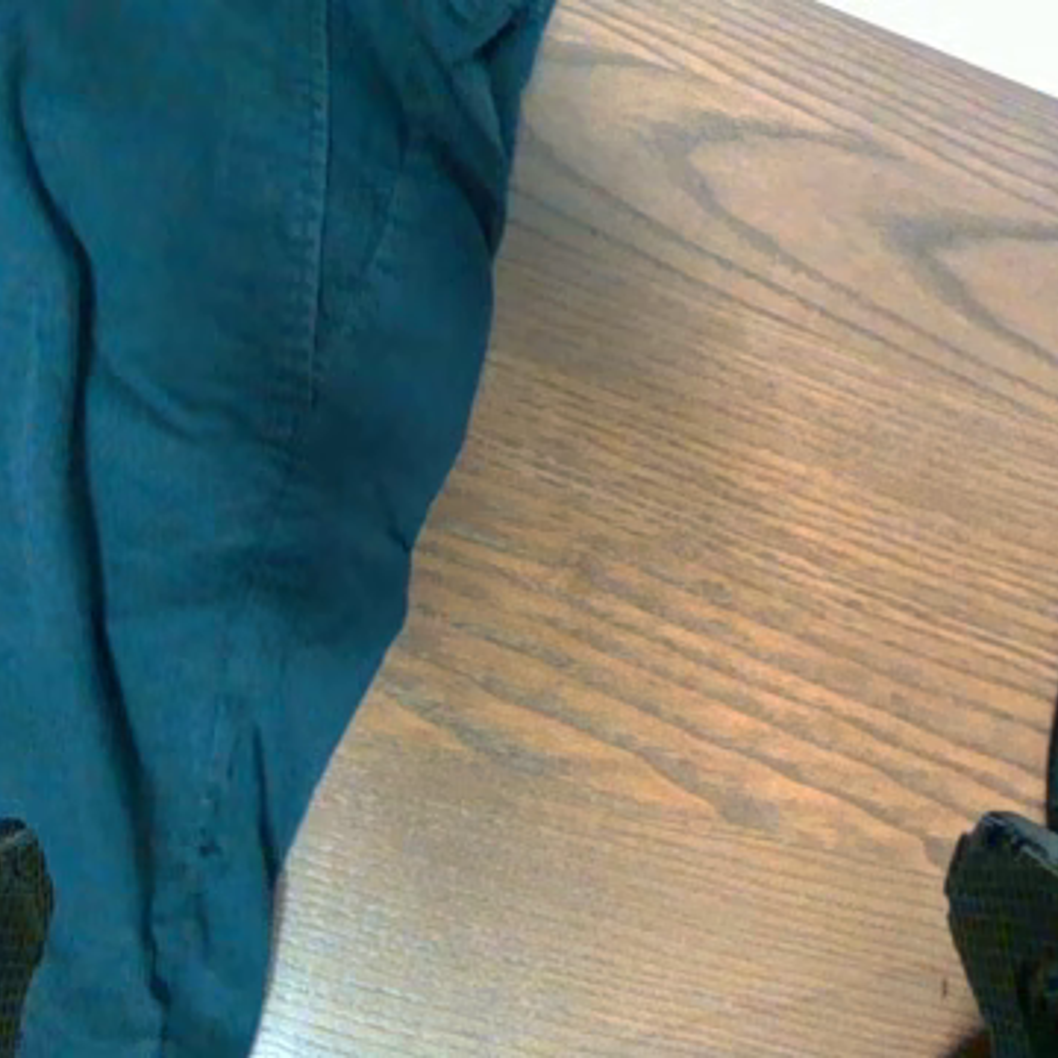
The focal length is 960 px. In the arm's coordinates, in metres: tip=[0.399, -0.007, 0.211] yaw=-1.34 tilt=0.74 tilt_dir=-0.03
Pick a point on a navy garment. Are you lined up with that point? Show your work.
Navy garment: at (22, 265)
Going straight down, the gripper lands at: (342, 806)
Gap right in the picture ≈ -0.094 m
Gap up in the picture ≈ 0.138 m
Picture right, in the arm's axes = (cos(yaw), sin(yaw)) = (cos(-1.34), sin(-1.34)) = (0.229, -0.973)
Picture up, in the arm's axes = (-sin(yaw), cos(yaw)) = (0.973, 0.229)
Move = gap right × picture right + gap up × picture up = -0.094 × (0.229, -0.973) + 0.138 × (0.973, 0.229) = (0.113, 0.123) m
Goal = tip + move = (0.399, -0.007) + (0.113, 0.123) = (0.512, 0.116) m
Distance to move = √(0.113² + 0.123²) = 0.167 m
Lined up (within 0.02 m)? 0.167 ≥ 0.02, so no
